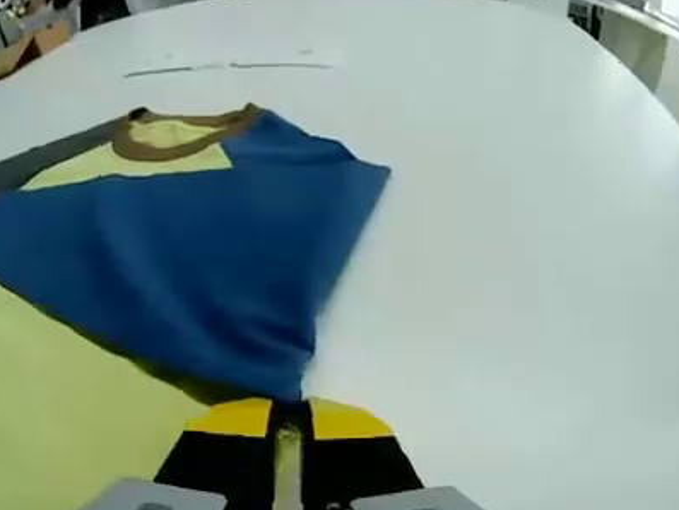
Prompt: 240 millimeters — is the spot at (260, 24) closer than that to the camera?
1. No
2. Yes
Response: 1

Prompt: How much farther than the spot at (413, 271) is the spot at (35, 127) from the camera?
1. 281 millimeters
2. 148 millimeters
Response: 2

Prompt: Checking: how far is the spot at (137, 373) from my camera right now?
1. 88 millimeters
2. 127 millimeters
3. 61 millimeters
Response: 2

